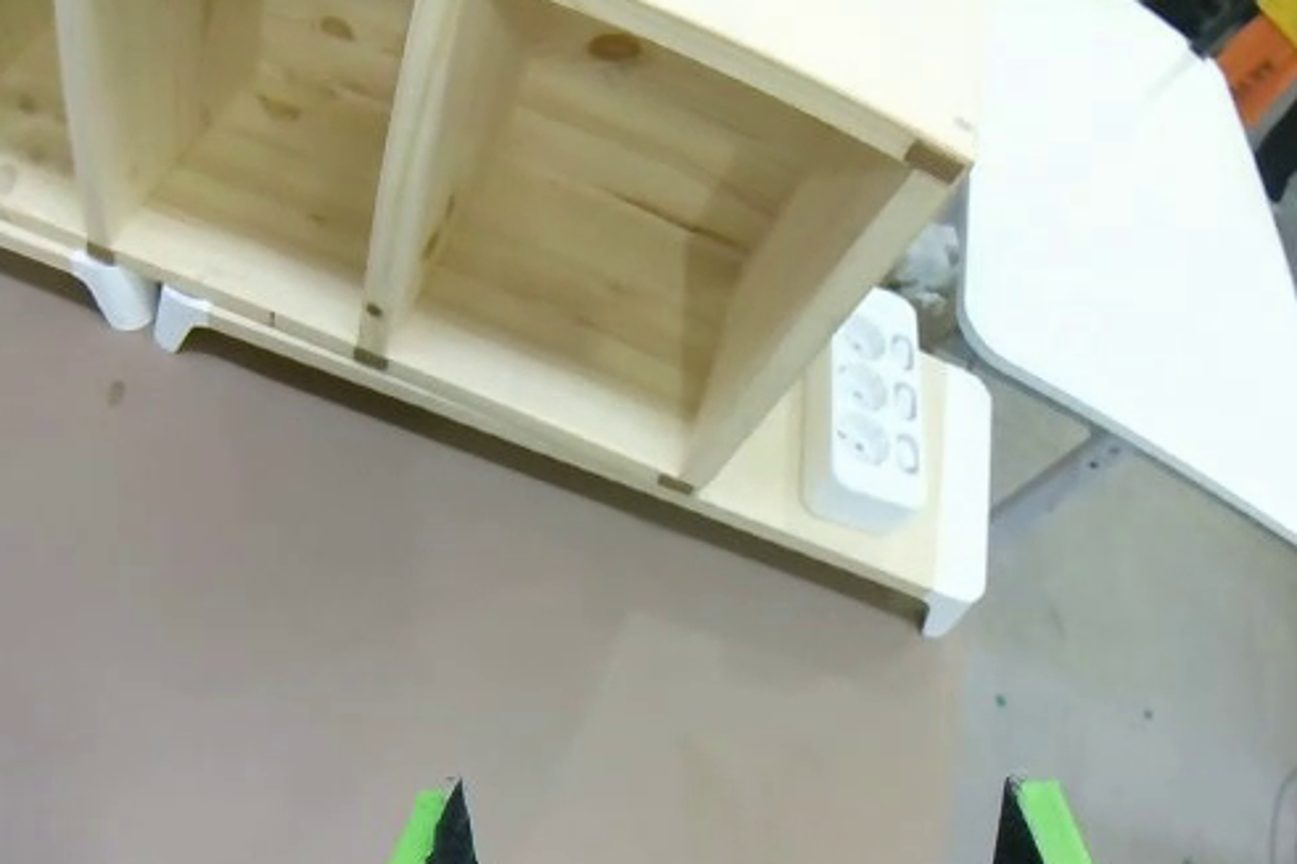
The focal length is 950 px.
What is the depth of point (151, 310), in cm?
51.8
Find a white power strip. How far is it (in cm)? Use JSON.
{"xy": [865, 455], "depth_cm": 57.9}
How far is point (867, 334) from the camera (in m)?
0.63
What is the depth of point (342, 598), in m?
0.51
